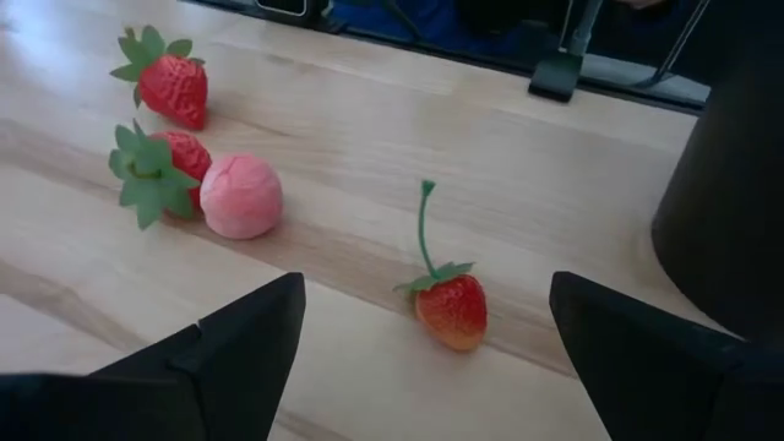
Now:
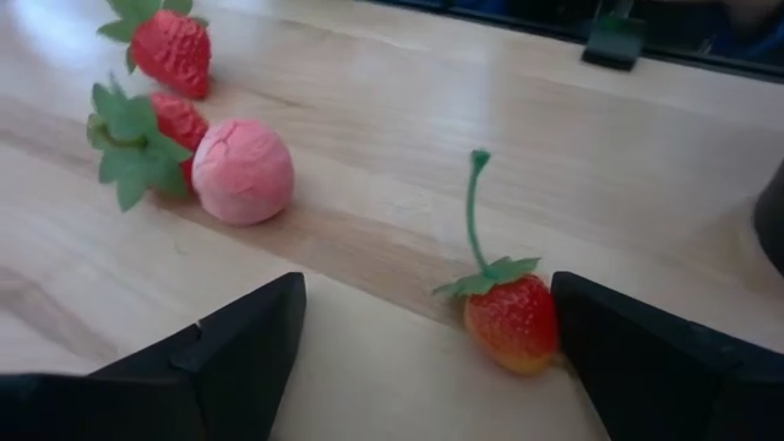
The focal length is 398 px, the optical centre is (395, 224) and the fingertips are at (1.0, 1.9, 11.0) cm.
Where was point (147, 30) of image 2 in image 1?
[153, 71]
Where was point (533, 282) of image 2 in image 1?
[467, 280]
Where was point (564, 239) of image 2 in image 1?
[503, 247]
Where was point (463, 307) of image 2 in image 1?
[414, 300]
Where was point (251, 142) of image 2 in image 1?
[248, 173]
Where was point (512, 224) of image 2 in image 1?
[462, 235]
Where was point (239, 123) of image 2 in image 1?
[237, 156]
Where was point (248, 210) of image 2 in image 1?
[245, 227]
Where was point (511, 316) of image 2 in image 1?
[449, 306]
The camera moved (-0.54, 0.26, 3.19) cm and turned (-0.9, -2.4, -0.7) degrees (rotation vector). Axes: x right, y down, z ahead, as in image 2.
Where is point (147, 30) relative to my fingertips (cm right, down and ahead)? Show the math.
In image 1: (153, 71)
Lens distortion: small
Without the rotation = (153, 71) rotated by (0.9, 2.4, 0.7) degrees = (176, 65)
Parallax in y = 65 − 30 = 35 px
Pixels from centre = 65 − 224 = -159 px
Depth = (focal length × move down − pixels from centre × move ahead) / parallax = (398 × 0.26 − (-159) × 3.19) / 35 = (103.48 − (-507.21)) / 35 = 610.69 / 35 = 17.4 cm
Right of the camera ≈ -11.0 cm
Down from the camera ≈ -8.6 cm
From the fingertips = (right, down, depth) − fingertips = (-11.0, -8.6, 17.4) − (1.0, 1.9, 11.0) = (-12.0, -10.5, 6.4) cm
Between the fingers? no
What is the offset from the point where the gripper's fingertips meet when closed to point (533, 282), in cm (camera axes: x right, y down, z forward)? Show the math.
In image 1: (467, 280)
Lens distortion: small
Without the rotation = (467, 280) rotated by (0.9, 2.4, 0.7) degrees = (484, 275)
Parallax in x = 484 − 533 = -49 px
Pixels from centre = 484 − 395 = 89 px
Depth = (focal length × move right − pixels from centre × move ahead) / parallax = (398 × (-0.54) − 89 × 3.19) / (-49) = (-214.92 − 283.91) / (-49) = -498.83 / (-49) = 10.2 cm
Right of the camera = (x − centre x) × depth / focal length = (533 − 395) × 10.2 / 398 = 3.5 cm
Down from the camera = (y − centre y) × depth / focal length = (282 − 224) × 10.2 / 398 = 1.5 cm
From the fingertips = (right, down, depth) − fingertips = (3.5, 1.5, 10.2) − (1.0, 1.9, 11.0) = (2.5, -0.4, -0.8) cm
Between the fingers? maybe
